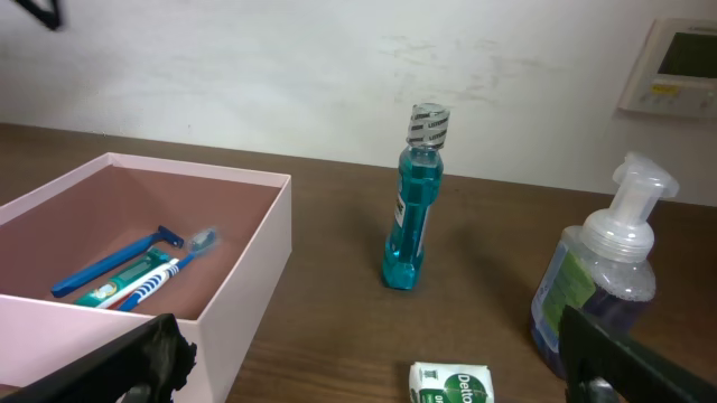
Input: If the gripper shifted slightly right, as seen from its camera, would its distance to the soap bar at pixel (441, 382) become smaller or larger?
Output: smaller
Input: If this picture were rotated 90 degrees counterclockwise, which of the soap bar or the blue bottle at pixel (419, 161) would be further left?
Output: the blue bottle
